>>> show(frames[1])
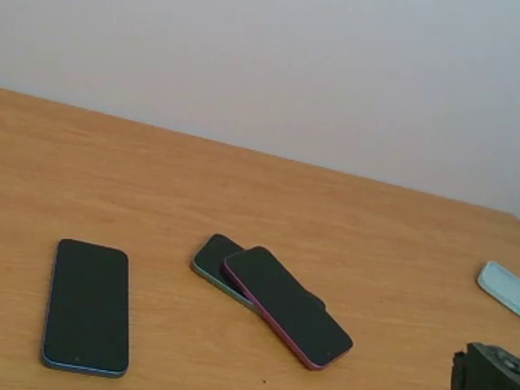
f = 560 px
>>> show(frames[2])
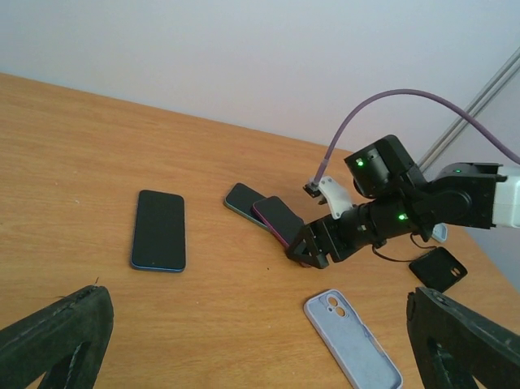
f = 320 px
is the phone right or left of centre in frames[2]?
left

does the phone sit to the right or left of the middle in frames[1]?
left

